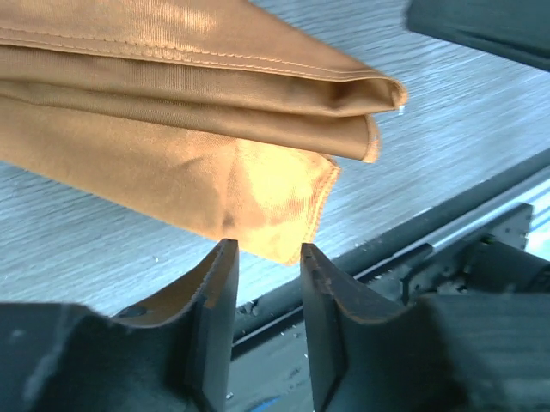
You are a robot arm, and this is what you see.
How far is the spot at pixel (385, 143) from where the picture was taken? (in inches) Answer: Roughly 9.6 inches
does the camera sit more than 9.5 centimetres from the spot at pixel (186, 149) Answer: Yes
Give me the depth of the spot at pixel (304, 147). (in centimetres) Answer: Roughly 17.9 centimetres
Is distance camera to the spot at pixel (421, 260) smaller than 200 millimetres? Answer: No
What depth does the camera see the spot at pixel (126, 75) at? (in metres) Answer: Roughly 0.133 metres
